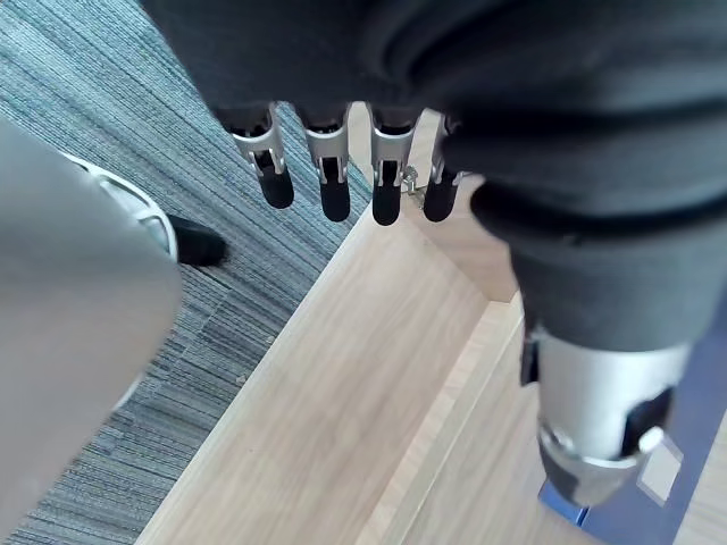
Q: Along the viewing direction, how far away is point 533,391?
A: 27.6 centimetres
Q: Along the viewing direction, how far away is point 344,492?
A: 65.9 centimetres
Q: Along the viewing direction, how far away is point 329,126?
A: 12.3 centimetres
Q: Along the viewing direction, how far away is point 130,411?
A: 54.1 centimetres
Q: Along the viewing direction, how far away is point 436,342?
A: 72.8 centimetres
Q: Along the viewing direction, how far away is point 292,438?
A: 59.9 centimetres
